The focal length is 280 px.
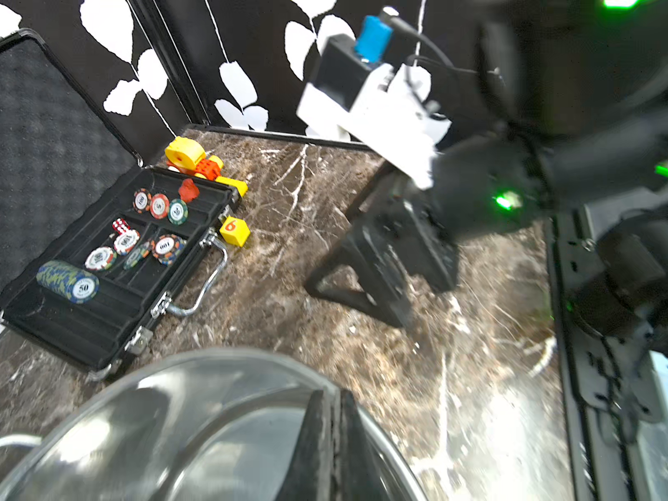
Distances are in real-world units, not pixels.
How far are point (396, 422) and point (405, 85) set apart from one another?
0.296 meters

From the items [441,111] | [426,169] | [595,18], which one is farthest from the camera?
[441,111]

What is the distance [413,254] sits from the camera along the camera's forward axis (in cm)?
16.1

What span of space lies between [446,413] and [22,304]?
0.549m

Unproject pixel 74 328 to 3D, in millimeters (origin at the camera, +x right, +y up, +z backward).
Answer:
(-339, -95, -368)

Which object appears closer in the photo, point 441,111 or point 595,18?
point 595,18

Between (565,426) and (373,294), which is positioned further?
(565,426)

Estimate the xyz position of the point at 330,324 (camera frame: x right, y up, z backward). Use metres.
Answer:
(-0.005, -0.087, -0.360)

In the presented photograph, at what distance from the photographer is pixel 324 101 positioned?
0.160 meters

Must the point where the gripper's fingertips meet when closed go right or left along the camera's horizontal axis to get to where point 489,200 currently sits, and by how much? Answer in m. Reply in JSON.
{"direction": "right", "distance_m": 0.079}

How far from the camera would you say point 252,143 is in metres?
0.564

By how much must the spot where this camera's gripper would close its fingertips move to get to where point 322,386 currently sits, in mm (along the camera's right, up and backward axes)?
(-7, -29, -76)

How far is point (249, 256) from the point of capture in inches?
16.68

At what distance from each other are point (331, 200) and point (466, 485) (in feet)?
1.217

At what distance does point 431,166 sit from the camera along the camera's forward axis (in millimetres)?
163

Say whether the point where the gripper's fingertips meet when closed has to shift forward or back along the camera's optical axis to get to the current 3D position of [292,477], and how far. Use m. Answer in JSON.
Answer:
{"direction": "back", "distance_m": 0.036}

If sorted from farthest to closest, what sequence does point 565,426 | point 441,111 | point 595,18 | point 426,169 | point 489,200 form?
point 441,111 > point 565,426 > point 426,169 > point 489,200 > point 595,18

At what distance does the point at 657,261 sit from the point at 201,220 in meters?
0.514

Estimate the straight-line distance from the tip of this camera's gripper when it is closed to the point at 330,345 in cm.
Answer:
25.7

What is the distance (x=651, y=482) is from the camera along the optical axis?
0.257m

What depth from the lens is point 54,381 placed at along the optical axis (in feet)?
1.144

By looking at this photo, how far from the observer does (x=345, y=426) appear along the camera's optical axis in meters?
0.076

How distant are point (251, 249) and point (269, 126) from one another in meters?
0.346

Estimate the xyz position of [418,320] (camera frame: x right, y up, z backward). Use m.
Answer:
(0.106, -0.081, -0.353)

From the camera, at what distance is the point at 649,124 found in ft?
0.332

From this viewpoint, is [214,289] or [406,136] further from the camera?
[214,289]

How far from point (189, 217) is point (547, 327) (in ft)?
1.687
